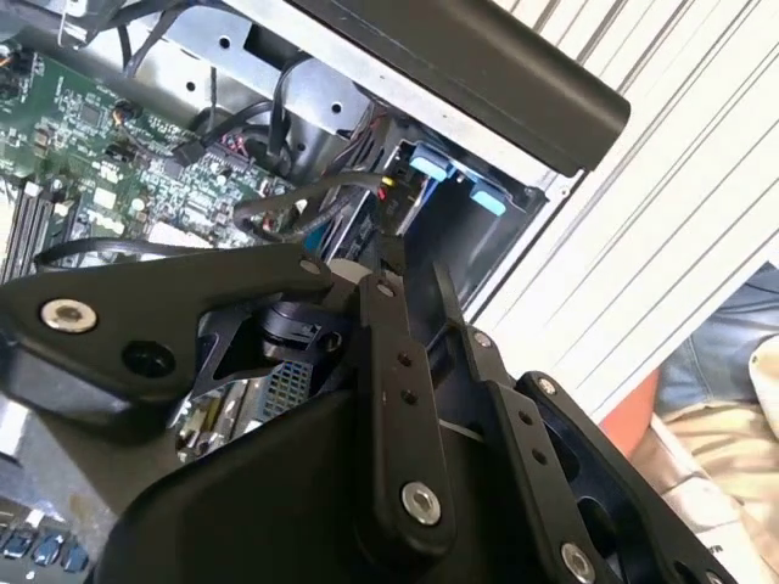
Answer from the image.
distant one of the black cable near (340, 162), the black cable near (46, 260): The black cable near (340, 162).
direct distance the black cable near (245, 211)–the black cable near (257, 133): 15.9 cm.
